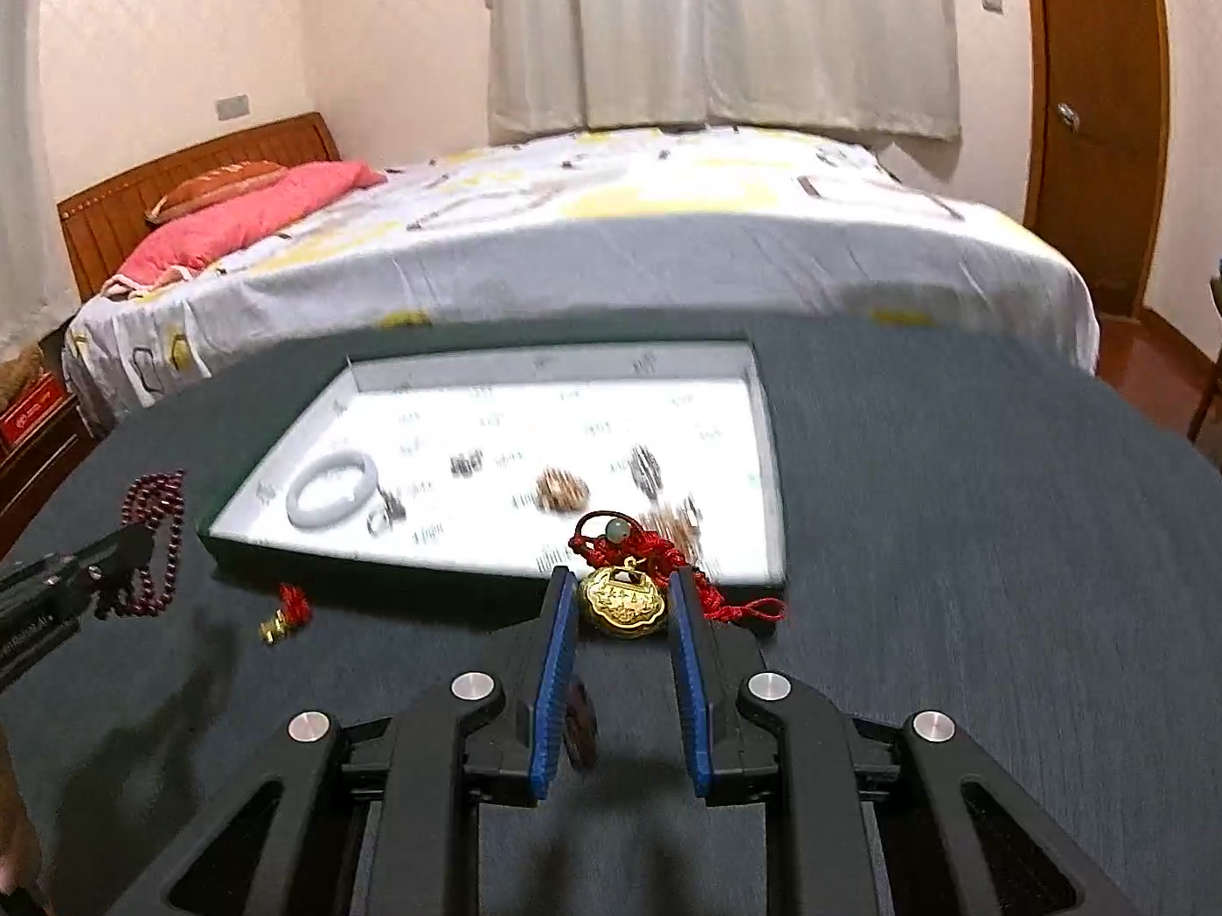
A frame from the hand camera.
| the gold lock pendant_width | 1.7 cm |
| camera range to the gold lock pendant | 12.3 cm |
